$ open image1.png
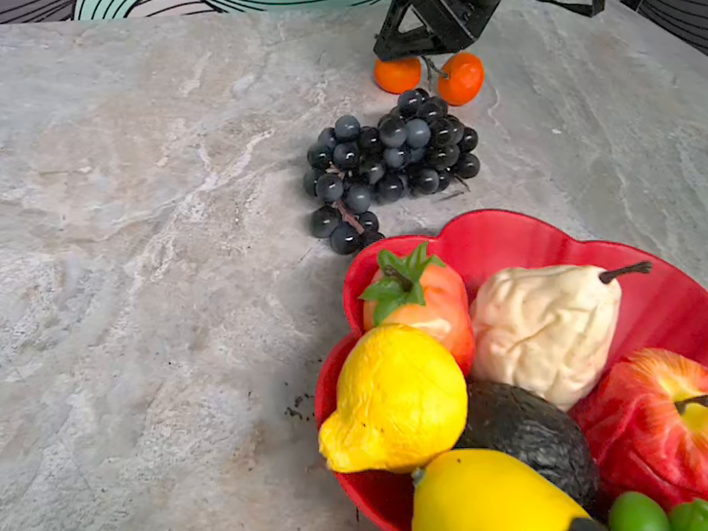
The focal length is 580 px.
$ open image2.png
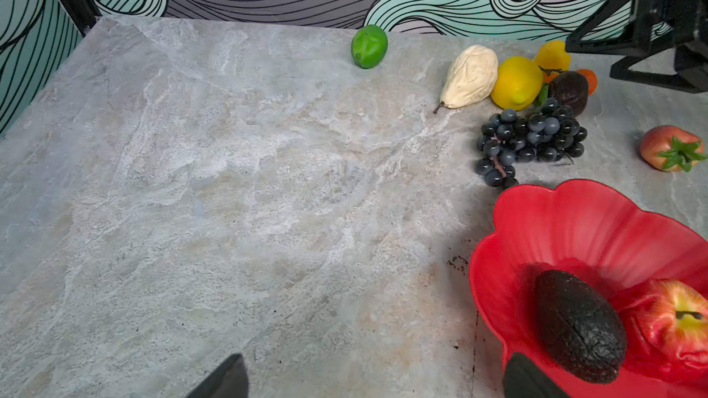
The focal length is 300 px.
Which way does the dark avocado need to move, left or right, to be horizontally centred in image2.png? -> Left.
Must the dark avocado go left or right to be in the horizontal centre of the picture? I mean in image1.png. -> Left.
